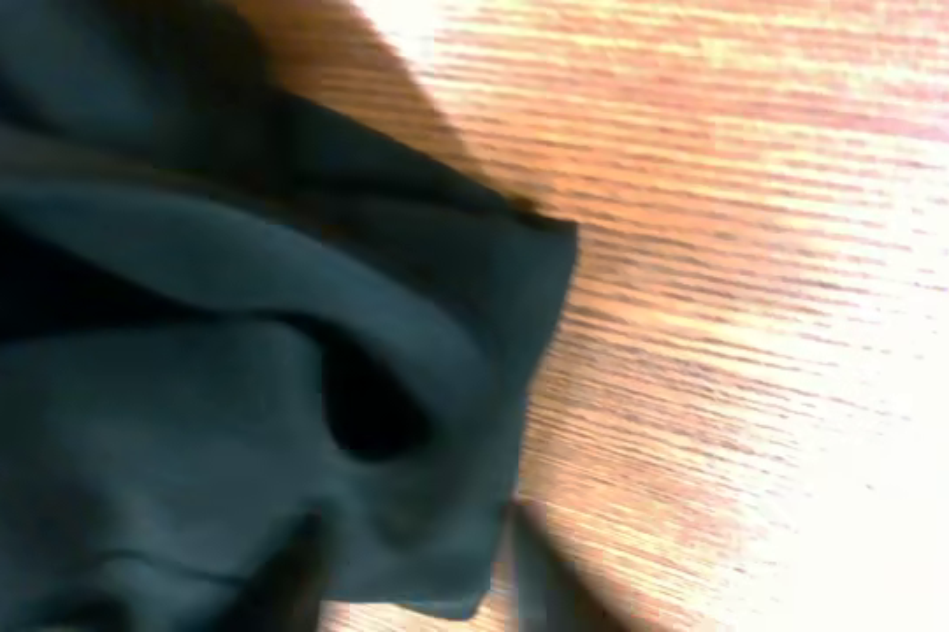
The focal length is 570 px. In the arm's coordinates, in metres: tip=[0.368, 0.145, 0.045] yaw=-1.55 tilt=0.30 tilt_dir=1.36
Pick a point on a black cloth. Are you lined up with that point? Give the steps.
Black cloth: at (217, 306)
Spot straight below the gripper: (485, 394)
Gap right in the picture ~ -0.064 m
Gap up in the picture ~ 0.020 m
Picture right, in the arm's axes = (cos(yaw), sin(yaw)) = (cos(-1.55), sin(-1.55)) = (0.021, -1.000)
Picture up, in the arm's axes = (-sin(yaw), cos(yaw)) = (1.000, 0.021)
Move = gap right * picture right + gap up * picture up = -0.064 * (0.021, -1.000) + 0.020 * (1.000, 0.021) = (0.019, 0.064) m
Goal = tip + move = (0.368, 0.145) + (0.019, 0.064) = (0.387, 0.209) m
Length of the move = sqrt(0.019**2 + 0.064**2) = 0.067 m
Lined up (within 0.02 m)? 0.067 >= 0.02, so no
